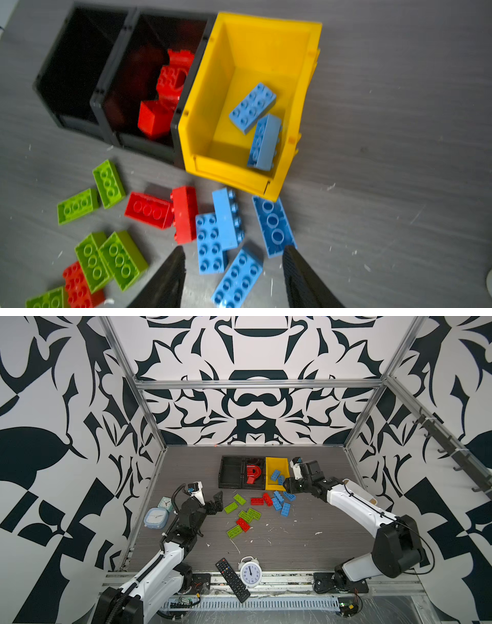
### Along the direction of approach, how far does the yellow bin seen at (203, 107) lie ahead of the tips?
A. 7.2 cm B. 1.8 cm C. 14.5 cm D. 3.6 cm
C

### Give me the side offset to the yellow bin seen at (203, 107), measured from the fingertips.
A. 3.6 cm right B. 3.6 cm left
B

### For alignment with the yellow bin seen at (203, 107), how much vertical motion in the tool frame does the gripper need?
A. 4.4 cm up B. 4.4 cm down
A

